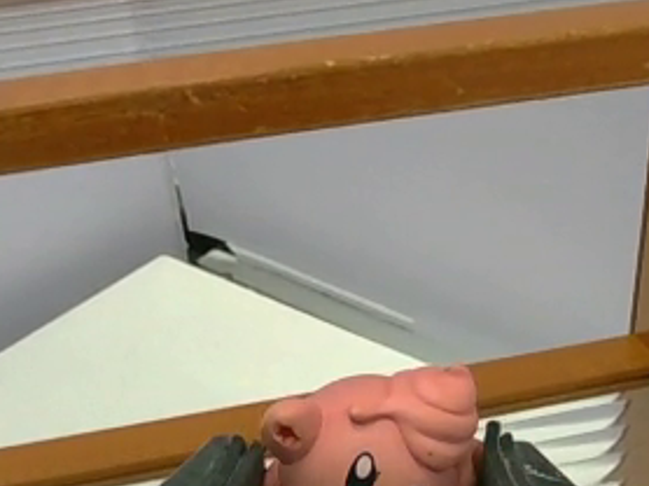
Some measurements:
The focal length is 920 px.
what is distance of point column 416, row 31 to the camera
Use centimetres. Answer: Point column 416, row 31 sits about 13.0 cm away.
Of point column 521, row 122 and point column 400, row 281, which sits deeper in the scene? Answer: Point column 400, row 281 is farther.
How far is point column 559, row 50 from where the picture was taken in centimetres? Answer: About 12.6 cm.
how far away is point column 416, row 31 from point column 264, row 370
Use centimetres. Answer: Just about 43.5 cm.
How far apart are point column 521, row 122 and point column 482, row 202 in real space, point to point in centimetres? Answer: Straight line: 5.9 cm.
